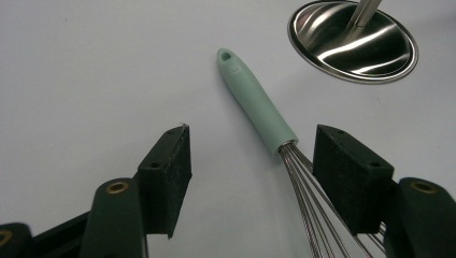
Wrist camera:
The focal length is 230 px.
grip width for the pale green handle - 2.2cm
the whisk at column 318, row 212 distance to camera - 16.8cm
